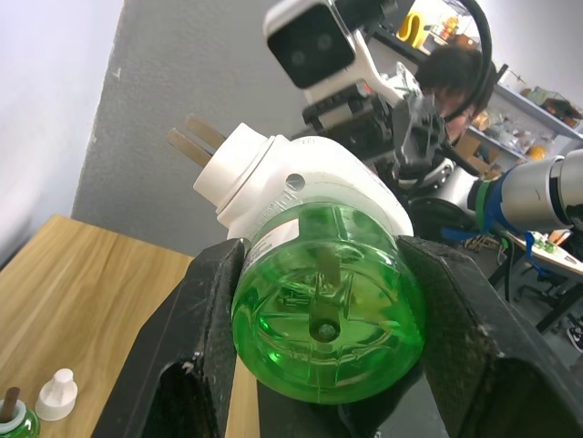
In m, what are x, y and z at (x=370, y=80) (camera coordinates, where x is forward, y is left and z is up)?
(0.207, -0.046, 0.080)

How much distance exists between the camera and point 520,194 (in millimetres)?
310

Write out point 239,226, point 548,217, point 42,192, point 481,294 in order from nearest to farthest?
point 481,294 → point 239,226 → point 548,217 → point 42,192

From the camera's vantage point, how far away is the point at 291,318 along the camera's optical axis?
0.081 metres

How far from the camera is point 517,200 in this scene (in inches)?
12.27

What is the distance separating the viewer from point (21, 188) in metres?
0.412

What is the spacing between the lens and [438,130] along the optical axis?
0.268m

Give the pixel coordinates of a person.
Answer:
(455,73)

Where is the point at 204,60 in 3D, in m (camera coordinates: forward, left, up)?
(0.588, 0.142, 0.261)

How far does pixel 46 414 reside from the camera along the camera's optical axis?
264 mm

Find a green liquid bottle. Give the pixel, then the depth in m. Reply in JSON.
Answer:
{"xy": [318, 319], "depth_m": 0.081}

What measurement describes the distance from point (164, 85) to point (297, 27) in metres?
0.485

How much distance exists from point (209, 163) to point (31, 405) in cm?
27.3

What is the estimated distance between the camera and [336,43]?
19.0cm

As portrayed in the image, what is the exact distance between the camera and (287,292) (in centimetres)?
7.9

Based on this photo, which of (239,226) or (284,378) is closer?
(284,378)

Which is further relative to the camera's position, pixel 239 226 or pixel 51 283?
pixel 51 283

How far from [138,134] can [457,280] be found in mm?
654

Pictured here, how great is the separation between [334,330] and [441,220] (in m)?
0.295
